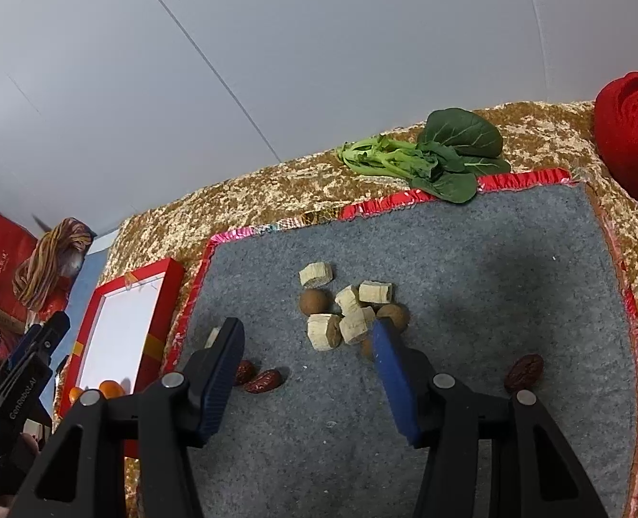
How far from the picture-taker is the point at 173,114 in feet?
1.161

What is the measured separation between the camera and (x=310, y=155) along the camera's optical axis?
1.269 feet

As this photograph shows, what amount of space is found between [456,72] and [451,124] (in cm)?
11.0

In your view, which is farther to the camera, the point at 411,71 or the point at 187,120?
the point at 187,120

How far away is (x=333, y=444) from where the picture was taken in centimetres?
17.5

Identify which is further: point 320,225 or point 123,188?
point 123,188

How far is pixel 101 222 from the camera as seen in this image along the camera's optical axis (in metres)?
0.624

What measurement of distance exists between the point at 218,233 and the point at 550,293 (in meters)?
0.374

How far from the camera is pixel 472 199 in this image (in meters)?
0.221

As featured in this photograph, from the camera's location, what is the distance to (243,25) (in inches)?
9.62

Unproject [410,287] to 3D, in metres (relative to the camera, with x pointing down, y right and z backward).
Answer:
(0.022, 0.071, -0.221)

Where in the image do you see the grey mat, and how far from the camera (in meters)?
(478,280), 0.196 meters

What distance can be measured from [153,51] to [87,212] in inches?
21.23

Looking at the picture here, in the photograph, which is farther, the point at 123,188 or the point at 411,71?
the point at 123,188

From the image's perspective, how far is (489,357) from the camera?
16.7 cm

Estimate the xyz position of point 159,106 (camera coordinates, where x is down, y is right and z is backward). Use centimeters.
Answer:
(-22.1, -22.9, -34.0)

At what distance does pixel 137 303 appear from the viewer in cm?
38.4

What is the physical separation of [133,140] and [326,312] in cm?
42.9
